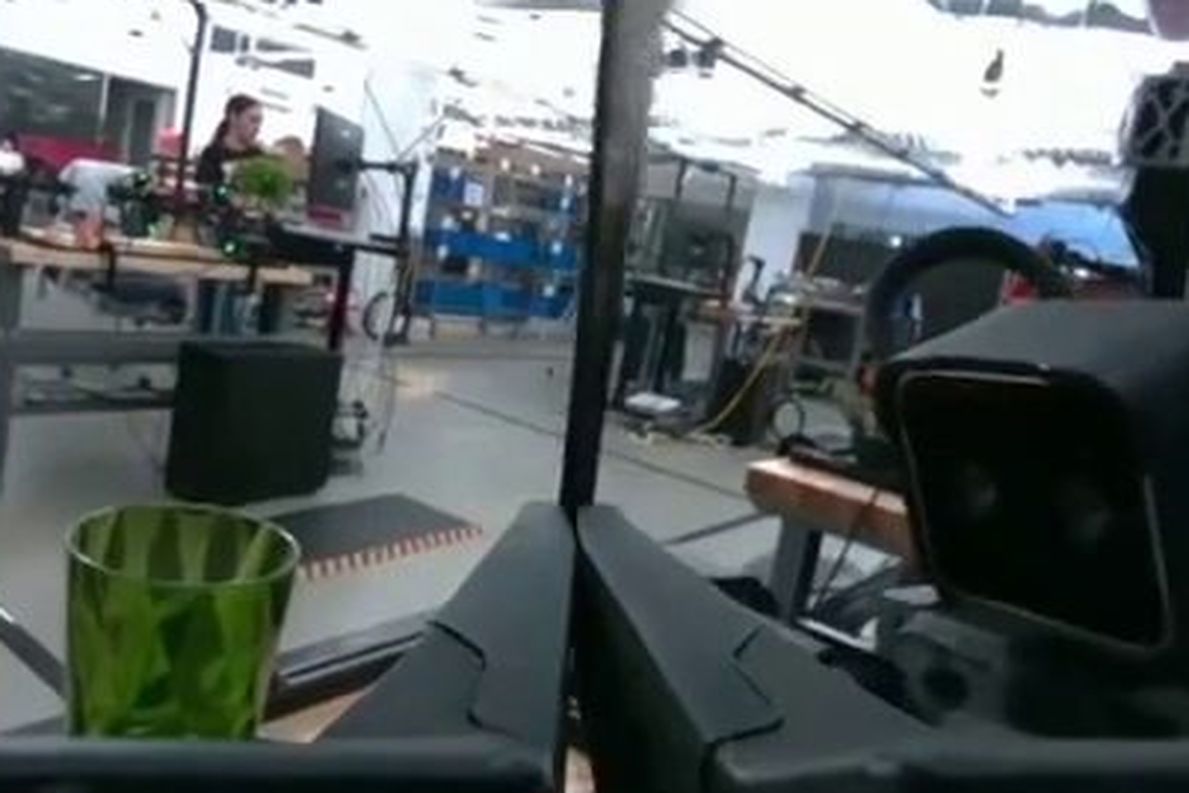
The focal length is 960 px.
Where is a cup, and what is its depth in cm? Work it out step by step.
Location: (202, 640)
Edges: (69, 618), (279, 625)
Size in the image = √((279 − 69)² + (625 − 618)²) = 210 px
Actual size ≈ 7.6 cm
Depth = focal length × actual size / size in the image = 960 × 7.6 / 210 = 34.7 cm
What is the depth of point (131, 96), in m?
5.064
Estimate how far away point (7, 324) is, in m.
3.262
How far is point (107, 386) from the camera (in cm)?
400.9
